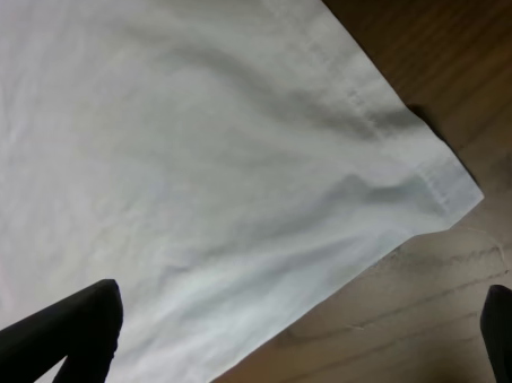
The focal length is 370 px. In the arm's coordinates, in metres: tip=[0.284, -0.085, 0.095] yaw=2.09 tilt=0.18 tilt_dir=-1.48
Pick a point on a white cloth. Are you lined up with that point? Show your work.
White cloth: at (193, 157)
Spot straight below the gripper: (337, 174)
Error right in the image ≈ -0.081 m
Error up in the image ≈ 0.005 m
Image right, in the arm's axes = (cos(yaw), sin(yaw)) = (cos(2.09), sin(2.09)) = (-0.496, 0.868)
Image up, in the arm's axes = (-sin(yaw), cos(yaw)) = (-0.868, -0.496)
Move = error right · image right + error up · image up = -0.081 · (-0.496, 0.868) + 0.005 · (-0.868, -0.496) = (0.036, -0.073) m
Goal = tip + move = (0.284, -0.085) + (0.036, -0.073) = (0.320, -0.158) m
Distance to move = √(0.036² + (-0.073)²) = 0.081 m
Lined up (within 0.02 m)? 0.081 ≥ 0.02, so no
